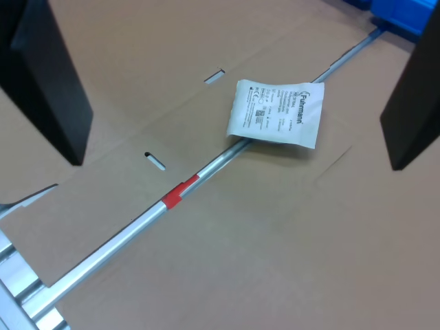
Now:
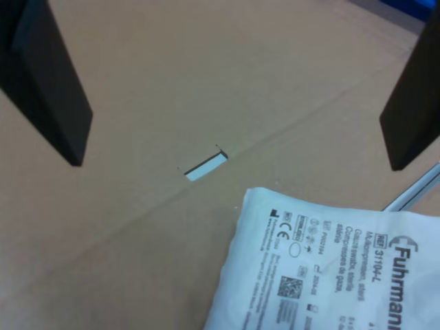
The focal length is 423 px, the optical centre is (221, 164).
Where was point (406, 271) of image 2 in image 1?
[304, 103]
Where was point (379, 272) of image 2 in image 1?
[294, 104]
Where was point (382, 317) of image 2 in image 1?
[295, 117]
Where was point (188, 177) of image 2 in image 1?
[206, 82]
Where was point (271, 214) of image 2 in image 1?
[250, 88]
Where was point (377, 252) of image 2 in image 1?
[293, 98]
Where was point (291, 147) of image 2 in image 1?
[256, 66]
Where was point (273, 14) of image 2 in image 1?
out of view
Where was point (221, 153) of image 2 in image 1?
[221, 70]
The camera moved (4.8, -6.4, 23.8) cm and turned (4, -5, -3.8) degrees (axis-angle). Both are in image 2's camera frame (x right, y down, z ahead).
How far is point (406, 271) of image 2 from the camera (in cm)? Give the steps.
In image 1: (304, 103)
Lens distortion: small
Without the rotation = (304, 103) rotated by (-4, 5, 3.8) degrees = (345, 139)
Disparity in y = 139 - 271 = -132 px
Pixels from centre = 139 - 164 = -25 px
Depth = (focal length × move down - pixels from centre × move ahead) / disparity = (423 × (-6.4) - (-25) × 23.8) / (-132) = (-2707.2 - (-595)) / (-132) = -2112.2 / (-132) = 16.0 cm
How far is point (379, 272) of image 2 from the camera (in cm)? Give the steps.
In image 1: (294, 104)
Lens distortion: small
Without the rotation = (294, 104) rotated by (-4, 5, 3.8) degrees = (335, 139)
Disparity in y = 139 - 272 = -133 px
Pixels from centre = 139 - 164 = -25 px
Depth = (focal length × move down - pixels from centre × move ahead) / disparity = (423 × (-6.4) - (-25) × 23.8) / (-133) = (-2707.2 - (-595)) / (-133) = -2112.2 / (-133) = 15.9 cm
